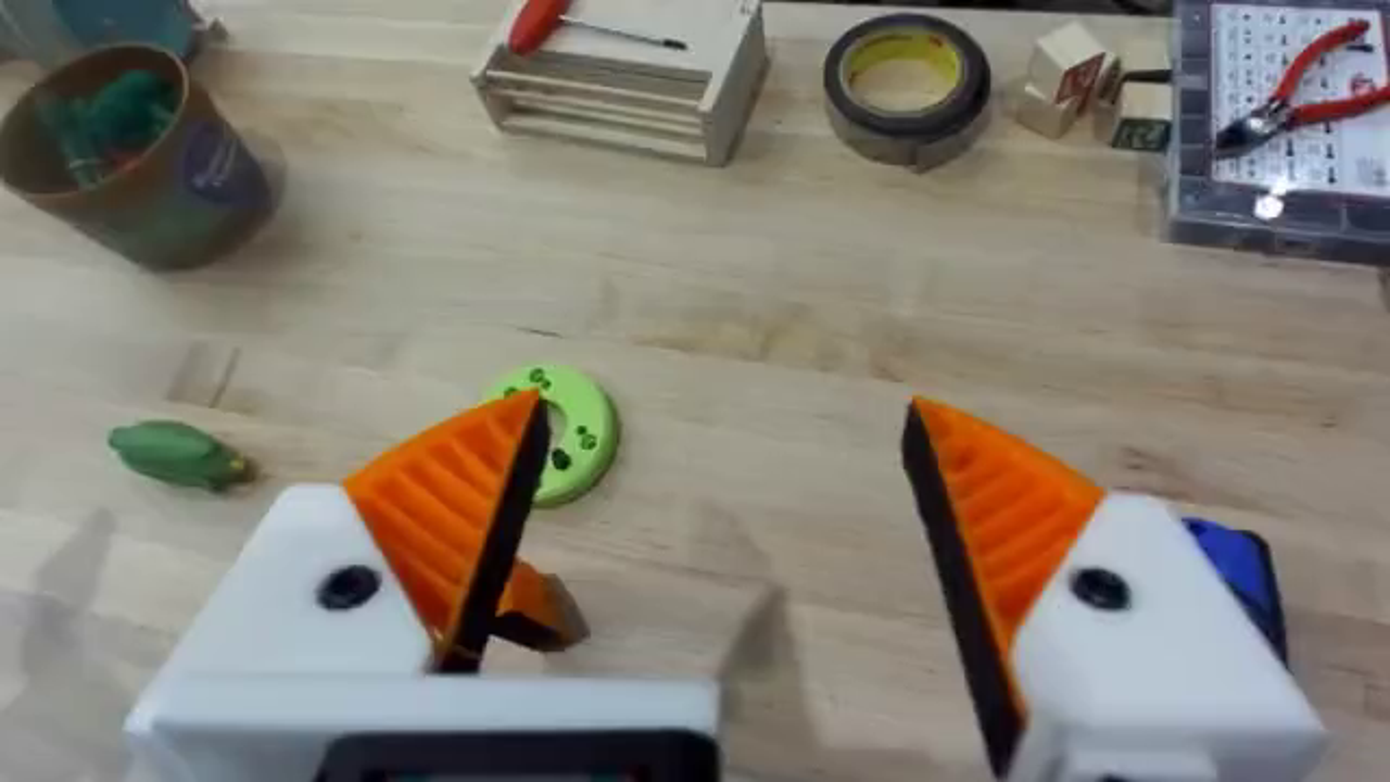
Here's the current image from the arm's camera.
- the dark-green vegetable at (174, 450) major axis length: 88 mm.
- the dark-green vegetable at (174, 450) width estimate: 37 mm.
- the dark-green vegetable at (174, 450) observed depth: 482 mm.
